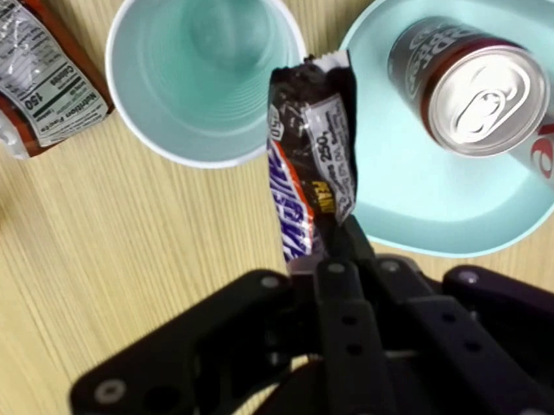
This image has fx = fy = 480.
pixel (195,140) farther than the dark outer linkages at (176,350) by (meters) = 0.156
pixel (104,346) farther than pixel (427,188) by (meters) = 0.091
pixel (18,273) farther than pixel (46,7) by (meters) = 0.124
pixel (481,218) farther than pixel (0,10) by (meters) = 0.107
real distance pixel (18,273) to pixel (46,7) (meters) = 0.242
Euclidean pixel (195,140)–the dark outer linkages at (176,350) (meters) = 0.170
